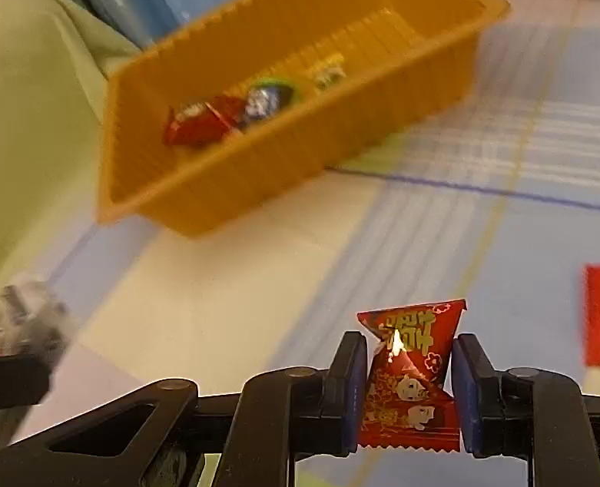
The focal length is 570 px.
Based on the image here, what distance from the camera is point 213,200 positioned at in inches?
13.84

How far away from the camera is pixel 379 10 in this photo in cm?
46.3

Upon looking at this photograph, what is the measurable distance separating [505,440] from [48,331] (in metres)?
0.18

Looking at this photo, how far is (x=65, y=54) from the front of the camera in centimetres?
118.2

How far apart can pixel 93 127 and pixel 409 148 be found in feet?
3.63

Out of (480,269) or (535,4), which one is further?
(535,4)

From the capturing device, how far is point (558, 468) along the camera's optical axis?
63mm

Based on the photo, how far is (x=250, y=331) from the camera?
308 millimetres

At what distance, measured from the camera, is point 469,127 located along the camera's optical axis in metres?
0.34

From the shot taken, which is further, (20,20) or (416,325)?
(20,20)

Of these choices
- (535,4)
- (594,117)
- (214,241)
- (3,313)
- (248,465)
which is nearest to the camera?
(248,465)

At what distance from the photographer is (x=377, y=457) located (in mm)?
231

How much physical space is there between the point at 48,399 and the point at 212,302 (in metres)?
0.13

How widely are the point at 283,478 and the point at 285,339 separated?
0.747 ft

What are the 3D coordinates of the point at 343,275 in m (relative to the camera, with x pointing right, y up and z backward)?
(0.023, -0.017, -0.305)

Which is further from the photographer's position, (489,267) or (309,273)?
(309,273)

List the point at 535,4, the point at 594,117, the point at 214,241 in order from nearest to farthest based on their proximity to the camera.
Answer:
the point at 594,117, the point at 214,241, the point at 535,4

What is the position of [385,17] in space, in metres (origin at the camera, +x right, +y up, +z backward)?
(0.068, 0.191, -0.458)

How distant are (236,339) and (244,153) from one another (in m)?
0.10

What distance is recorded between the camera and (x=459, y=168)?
12.62 inches

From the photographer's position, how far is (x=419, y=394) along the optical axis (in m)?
0.13

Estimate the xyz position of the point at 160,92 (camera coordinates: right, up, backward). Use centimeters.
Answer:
(-12.4, 12.7, -47.5)

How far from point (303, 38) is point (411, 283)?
0.27 m
